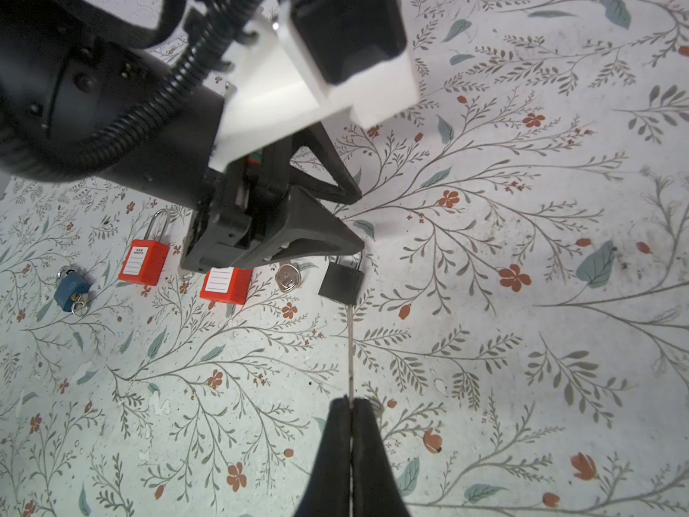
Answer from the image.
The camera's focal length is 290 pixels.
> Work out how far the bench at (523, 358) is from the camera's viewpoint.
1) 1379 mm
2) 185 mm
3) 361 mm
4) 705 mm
2) 185 mm
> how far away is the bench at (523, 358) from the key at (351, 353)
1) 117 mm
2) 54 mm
1) 117 mm
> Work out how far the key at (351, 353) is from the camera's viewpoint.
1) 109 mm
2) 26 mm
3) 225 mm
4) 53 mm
3) 225 mm
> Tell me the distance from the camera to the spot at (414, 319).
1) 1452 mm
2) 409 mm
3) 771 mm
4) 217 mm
4) 217 mm
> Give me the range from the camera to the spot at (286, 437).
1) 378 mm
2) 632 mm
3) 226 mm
3) 226 mm
